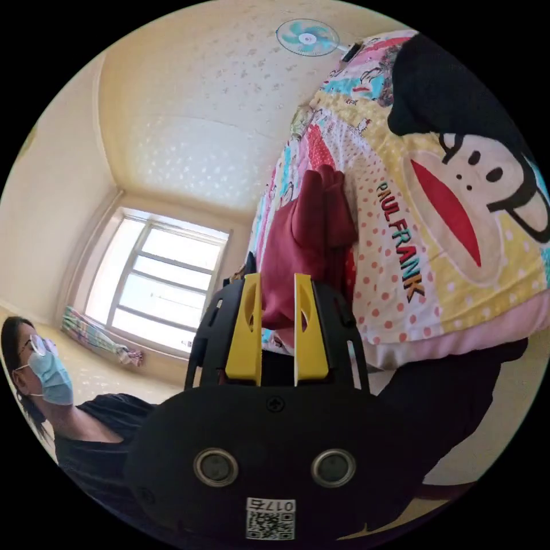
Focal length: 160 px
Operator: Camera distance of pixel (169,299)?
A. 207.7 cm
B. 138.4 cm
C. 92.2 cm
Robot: A
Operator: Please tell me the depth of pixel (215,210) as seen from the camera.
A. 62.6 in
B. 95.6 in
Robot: B
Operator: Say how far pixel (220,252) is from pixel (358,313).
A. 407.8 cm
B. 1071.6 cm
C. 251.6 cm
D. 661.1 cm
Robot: C
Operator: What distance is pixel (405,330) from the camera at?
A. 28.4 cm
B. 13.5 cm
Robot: B
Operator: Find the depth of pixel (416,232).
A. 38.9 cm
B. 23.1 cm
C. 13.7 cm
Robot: C
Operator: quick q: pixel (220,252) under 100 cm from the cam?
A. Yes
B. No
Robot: B
